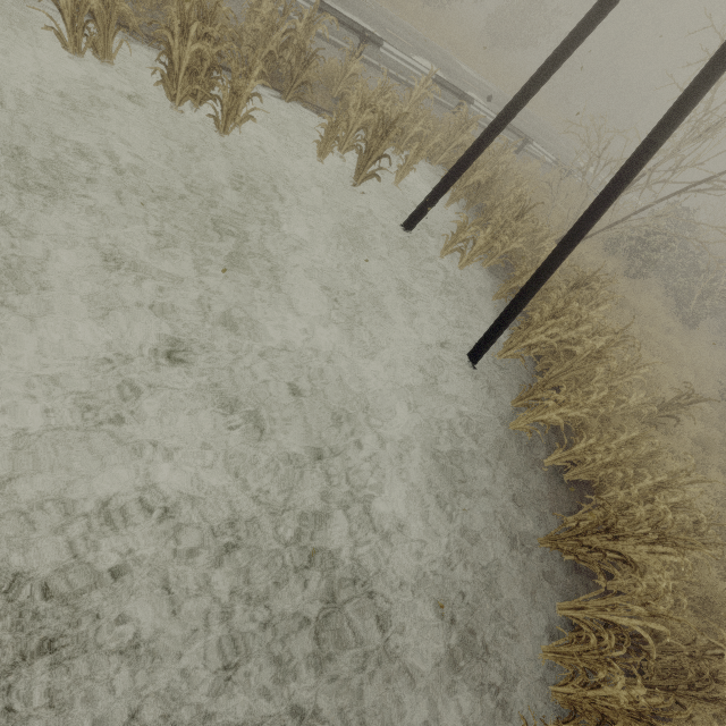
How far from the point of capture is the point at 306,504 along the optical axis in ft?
15.0

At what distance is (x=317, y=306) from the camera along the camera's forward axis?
635 centimetres

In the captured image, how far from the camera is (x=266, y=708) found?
343 centimetres

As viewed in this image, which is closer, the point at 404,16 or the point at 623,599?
the point at 623,599

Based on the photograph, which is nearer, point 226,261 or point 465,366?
point 226,261

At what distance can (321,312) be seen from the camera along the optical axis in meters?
6.34

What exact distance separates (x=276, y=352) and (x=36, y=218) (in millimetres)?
3424

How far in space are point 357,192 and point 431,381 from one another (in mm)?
5178

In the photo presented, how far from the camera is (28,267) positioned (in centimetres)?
431

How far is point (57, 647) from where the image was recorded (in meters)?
2.98

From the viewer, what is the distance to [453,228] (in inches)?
415

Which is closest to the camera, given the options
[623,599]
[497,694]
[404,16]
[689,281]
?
[497,694]

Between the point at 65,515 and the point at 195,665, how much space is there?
6.05 feet

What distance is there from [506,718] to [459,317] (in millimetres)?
6764

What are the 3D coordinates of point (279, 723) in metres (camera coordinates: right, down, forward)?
(-0.79, 3.40, 3.43)

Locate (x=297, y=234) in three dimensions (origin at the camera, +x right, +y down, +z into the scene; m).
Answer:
(-1.26, -2.50, 7.04)

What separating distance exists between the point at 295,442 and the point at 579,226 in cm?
556

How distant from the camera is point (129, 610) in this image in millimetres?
3303

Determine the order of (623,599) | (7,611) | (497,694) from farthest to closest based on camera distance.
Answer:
(623,599)
(497,694)
(7,611)

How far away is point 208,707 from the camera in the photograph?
10.6 ft

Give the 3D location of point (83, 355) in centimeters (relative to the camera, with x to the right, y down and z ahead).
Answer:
(-319, -8, 414)

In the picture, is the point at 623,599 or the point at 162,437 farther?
the point at 623,599

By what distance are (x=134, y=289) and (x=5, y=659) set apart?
152 inches
